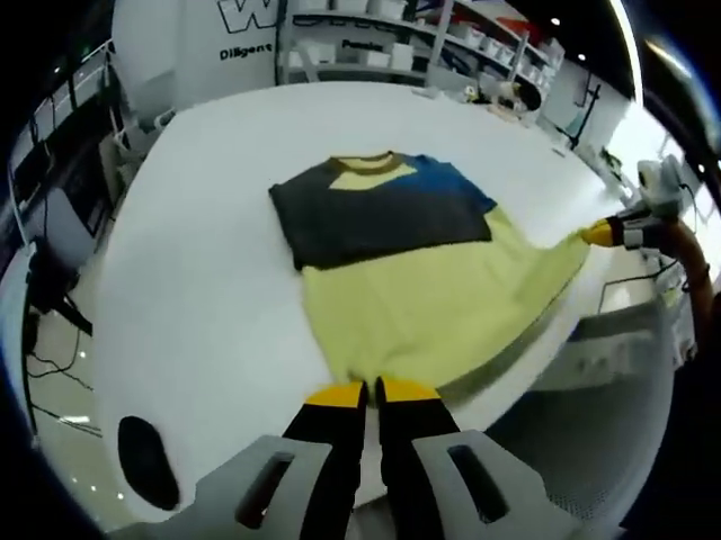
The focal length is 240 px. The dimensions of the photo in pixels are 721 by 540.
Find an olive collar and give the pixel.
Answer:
(363, 168)

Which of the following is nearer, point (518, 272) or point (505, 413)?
point (505, 413)

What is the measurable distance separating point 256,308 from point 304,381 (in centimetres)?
8.7

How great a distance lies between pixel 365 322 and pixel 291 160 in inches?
12.28

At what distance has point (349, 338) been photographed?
8.43 inches

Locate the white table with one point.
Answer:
(214, 248)

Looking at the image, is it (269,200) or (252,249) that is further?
(269,200)

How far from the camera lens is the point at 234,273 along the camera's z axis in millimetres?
237

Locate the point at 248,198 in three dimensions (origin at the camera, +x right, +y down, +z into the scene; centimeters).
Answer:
(-17.0, -10.3, 30.7)

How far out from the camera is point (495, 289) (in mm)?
270

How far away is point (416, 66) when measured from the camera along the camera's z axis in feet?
6.687

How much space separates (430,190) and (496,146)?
459 mm

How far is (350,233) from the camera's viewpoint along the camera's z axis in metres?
0.283

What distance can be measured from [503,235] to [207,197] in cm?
46.9

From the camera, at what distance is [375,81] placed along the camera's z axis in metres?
2.183

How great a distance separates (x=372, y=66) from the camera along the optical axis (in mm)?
1647

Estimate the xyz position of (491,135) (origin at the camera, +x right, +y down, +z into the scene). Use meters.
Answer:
(0.445, -0.474, 0.665)

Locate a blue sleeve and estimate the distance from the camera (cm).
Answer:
(450,185), 38.5 cm

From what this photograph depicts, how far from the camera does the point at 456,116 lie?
721 mm

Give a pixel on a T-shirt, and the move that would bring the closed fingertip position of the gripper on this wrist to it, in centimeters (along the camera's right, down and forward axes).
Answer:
(427, 294), offset (7.0, -2.4, 12.9)

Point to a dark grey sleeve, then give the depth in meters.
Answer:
(361, 219), 0.300 meters

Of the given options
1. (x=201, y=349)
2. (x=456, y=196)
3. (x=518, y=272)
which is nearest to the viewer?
(x=201, y=349)
